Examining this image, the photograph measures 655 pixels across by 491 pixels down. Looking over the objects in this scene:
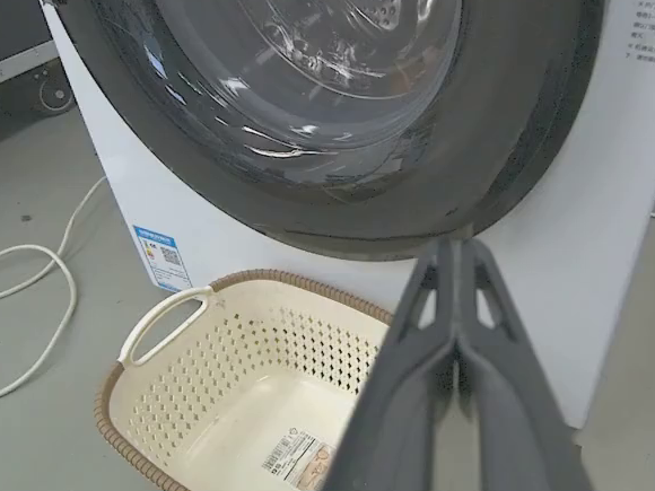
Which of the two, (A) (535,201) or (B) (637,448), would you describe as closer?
(A) (535,201)

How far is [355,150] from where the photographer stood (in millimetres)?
494

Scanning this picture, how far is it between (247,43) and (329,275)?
25.4 centimetres

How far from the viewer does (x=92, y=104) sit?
66.2 centimetres

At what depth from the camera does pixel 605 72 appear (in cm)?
34.1

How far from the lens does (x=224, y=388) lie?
0.702m

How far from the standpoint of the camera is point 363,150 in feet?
1.597

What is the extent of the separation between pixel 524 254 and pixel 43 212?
92.3 cm

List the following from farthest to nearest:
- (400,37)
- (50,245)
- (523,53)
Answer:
(50,245)
(400,37)
(523,53)

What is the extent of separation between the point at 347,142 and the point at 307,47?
91 millimetres

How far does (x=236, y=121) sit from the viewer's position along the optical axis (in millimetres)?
547

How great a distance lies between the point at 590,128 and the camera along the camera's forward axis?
37.0 cm

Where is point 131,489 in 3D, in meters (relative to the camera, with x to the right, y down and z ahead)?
(-0.205, 0.261, 0.650)

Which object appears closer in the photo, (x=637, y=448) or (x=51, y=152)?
(x=637, y=448)

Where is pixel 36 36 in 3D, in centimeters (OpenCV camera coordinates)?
(-60.4, -44.2, 127.5)

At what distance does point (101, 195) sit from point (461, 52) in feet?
2.988

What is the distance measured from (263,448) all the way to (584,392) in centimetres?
36.0

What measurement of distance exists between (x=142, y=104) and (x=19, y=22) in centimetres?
87.0

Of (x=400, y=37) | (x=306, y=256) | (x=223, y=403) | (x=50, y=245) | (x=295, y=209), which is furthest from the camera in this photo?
(x=50, y=245)

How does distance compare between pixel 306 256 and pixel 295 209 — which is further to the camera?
pixel 306 256

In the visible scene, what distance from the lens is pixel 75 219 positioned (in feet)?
3.518

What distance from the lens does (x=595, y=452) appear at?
587mm

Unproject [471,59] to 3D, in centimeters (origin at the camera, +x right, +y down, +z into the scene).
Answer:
(9.6, -12.7, 36.1)
